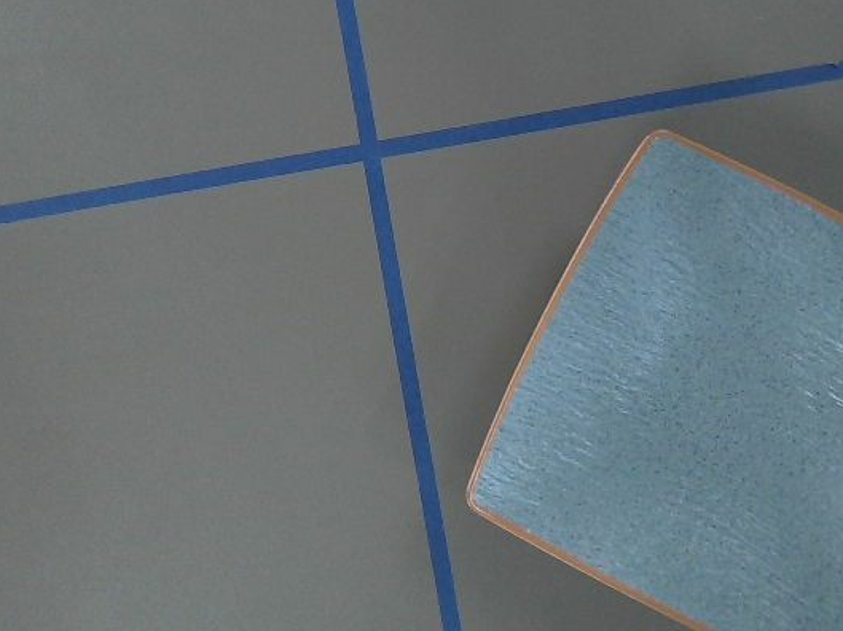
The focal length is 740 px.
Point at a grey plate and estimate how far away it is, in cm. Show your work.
Location: (732, 392)
Edge pixels: (642, 603), (838, 213)
Size in pixels = sqrt((838 - 642)^2 + (603 - 213)^2) = 436 px
Actual size ≈ 21.4 cm
Depth = focal length * actual size / size in pixels = 740 * 21.4 / 436 = 36.3 cm
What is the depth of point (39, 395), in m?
0.423
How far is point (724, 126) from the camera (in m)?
0.425
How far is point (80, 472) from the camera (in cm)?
42.2
